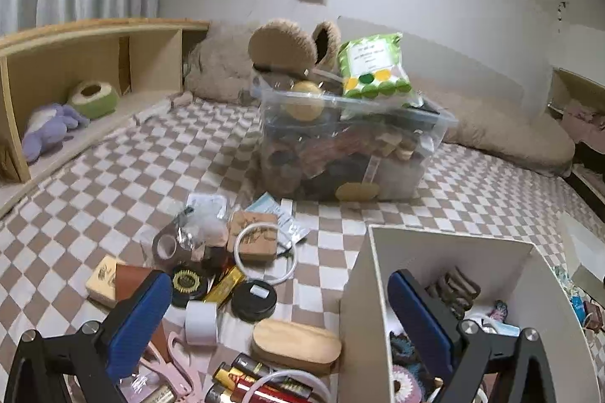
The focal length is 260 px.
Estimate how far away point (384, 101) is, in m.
0.345
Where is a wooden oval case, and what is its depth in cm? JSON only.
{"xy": [297, 345], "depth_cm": 21.5}
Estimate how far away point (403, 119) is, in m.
0.380
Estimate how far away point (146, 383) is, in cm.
16.4
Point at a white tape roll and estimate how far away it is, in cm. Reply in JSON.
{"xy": [201, 324], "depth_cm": 20.4}
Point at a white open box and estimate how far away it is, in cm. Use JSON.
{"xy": [364, 288], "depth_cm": 20.1}
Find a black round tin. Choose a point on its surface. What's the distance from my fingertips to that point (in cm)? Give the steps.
Where the fingertips would meet: at (277, 265), depth ≈ 13.1 cm
Black round tin: at (254, 301), depth ≈ 26.4 cm
Forward = object depth - fingertip depth = 26.4 - 13.1 = 13.3 cm
Right of the fingertips ≈ -2.5 cm
Down from the fingertips ≈ 7.7 cm
Total distance = sqrt(forward^2 + right^2 + down^2) = sqrt(13.3^2 + (-2.5)^2 + 7.7^2) = 15.6 cm
